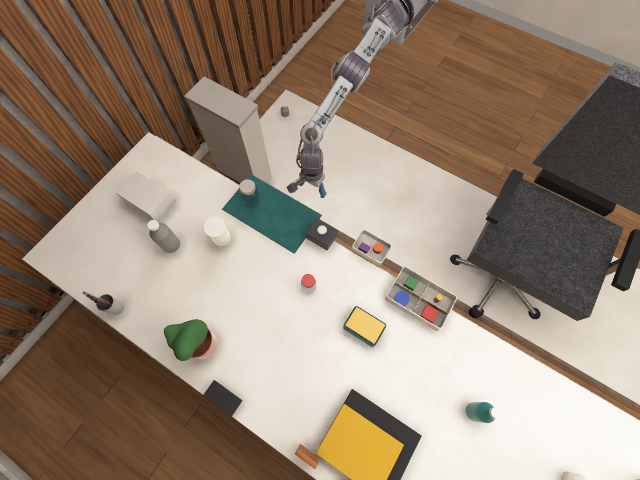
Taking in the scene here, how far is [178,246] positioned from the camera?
4.989ft

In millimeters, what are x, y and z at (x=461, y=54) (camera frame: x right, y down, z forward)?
(1062, -1392, 2929)

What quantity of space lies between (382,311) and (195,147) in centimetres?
167.9

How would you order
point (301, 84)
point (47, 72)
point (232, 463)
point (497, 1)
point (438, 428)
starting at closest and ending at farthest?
1. point (438, 428)
2. point (47, 72)
3. point (232, 463)
4. point (301, 84)
5. point (497, 1)

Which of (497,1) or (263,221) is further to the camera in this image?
(497,1)

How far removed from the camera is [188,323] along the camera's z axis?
120.1cm

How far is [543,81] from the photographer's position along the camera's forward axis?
2825 mm

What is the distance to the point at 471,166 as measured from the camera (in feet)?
8.354

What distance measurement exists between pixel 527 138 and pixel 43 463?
334.4cm

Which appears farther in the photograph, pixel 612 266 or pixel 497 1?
pixel 497 1

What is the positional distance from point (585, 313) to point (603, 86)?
2.905ft

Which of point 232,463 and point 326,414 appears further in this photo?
point 232,463

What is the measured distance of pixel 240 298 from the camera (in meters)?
1.454

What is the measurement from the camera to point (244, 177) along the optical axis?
231.8 centimetres

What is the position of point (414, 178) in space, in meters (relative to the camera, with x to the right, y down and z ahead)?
(0.594, -0.387, 2.454)

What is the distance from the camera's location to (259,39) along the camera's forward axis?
8.092 ft

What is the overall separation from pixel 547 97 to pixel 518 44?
52.7 centimetres

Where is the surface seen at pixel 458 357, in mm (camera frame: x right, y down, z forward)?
(486, 412, 1371)

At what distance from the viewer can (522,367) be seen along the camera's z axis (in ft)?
4.453

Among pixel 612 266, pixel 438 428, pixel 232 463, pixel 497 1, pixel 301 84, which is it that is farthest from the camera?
pixel 497 1

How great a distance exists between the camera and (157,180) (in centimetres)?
165.2

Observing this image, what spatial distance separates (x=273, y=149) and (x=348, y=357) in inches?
62.67

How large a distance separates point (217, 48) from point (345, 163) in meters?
0.989
